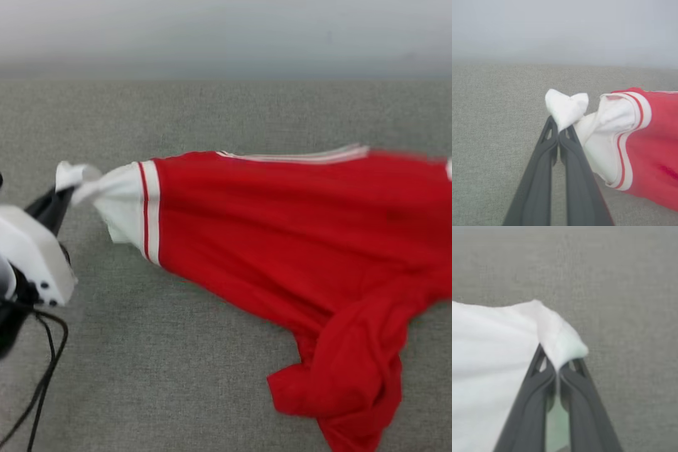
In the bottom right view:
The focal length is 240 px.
depth to pixel 617,329: 24.0 centimeters
closer one (pixel 653,336, pixel 546,251): Pixel 653,336
pixel 616,293 depth: 26.1 centimeters
d(pixel 649,352, pixel 546,251): 17.6 centimeters
pixel 675,278 depth from viewpoint: 27.3 centimeters
pixel 470,287 camera range: 26.2 centimeters
pixel 470,287 distance from pixel 617,329: 17.1 centimeters
